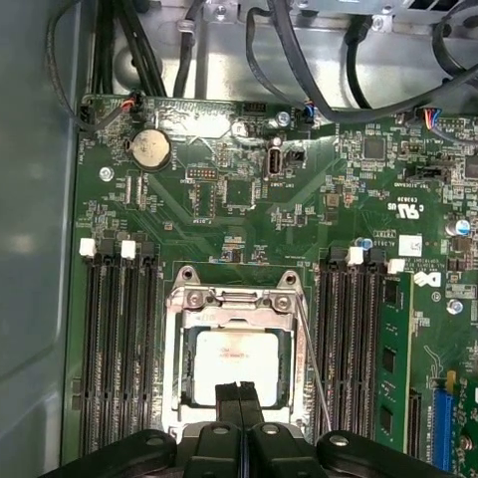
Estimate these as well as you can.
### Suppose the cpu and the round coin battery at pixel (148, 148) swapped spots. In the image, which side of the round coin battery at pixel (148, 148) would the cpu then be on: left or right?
Left

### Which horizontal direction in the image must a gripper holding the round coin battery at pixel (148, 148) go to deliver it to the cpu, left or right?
Right

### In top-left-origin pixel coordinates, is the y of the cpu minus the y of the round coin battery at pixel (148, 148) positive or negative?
Positive

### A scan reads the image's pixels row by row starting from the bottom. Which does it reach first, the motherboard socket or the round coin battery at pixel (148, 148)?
The motherboard socket

